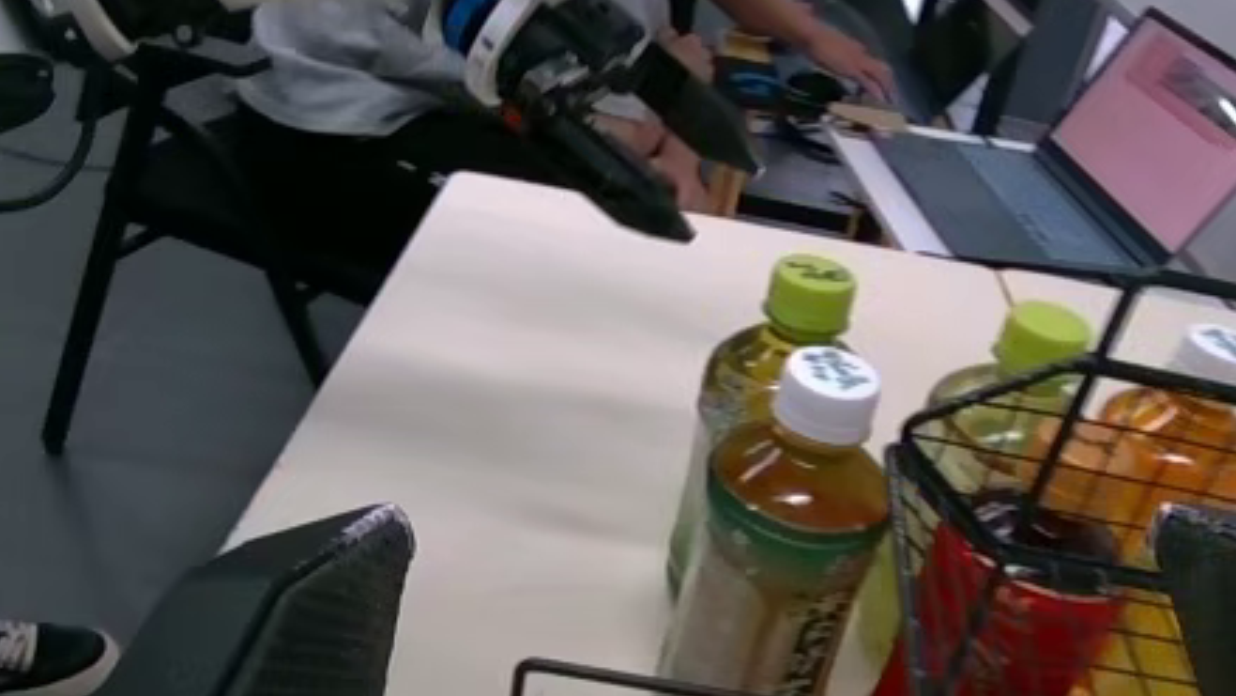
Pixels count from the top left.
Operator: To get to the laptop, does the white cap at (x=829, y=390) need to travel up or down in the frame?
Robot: up
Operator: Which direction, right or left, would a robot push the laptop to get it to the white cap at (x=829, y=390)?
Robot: left
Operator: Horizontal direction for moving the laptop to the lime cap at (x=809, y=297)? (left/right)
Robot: left
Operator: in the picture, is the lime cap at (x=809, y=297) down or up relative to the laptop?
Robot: down
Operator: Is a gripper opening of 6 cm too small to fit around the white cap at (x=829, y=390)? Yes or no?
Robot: No
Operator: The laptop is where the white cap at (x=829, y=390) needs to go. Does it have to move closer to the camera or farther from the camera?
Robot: farther
